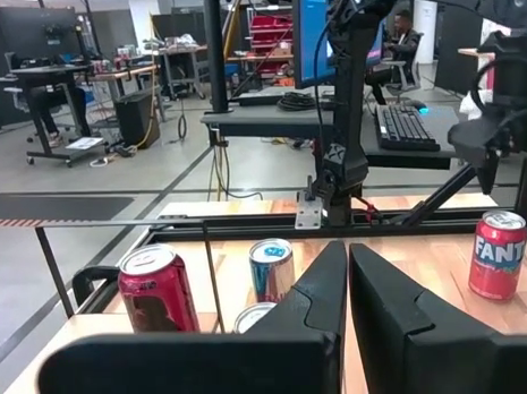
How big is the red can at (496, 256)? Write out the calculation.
True span ≈ 12.6 cm
Edge pixels: (488, 298), (505, 212)
Span in the image = sqrt((505 - 488)^2 + (298 - 212)^2) = 88 px
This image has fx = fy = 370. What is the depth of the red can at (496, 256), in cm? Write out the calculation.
Distance = focal length * true span / span in the image = 370 * 12.6 / 88 = 53.0 cm
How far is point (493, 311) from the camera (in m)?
0.514
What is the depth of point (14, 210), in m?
2.795
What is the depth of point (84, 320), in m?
0.472
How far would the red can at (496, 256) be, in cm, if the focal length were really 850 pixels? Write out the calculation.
Distance = focal length * true span / span in the image = 850 * 12.6 / 88 = 121.7 cm
